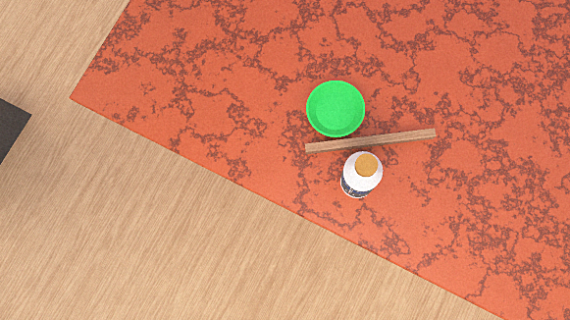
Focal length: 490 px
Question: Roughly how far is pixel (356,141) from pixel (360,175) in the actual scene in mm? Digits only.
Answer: 153

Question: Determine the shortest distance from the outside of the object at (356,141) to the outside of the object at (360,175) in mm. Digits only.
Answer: 27

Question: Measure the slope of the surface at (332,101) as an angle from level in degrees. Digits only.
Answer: 0

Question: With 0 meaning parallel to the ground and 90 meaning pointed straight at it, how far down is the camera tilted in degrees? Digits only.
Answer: 79

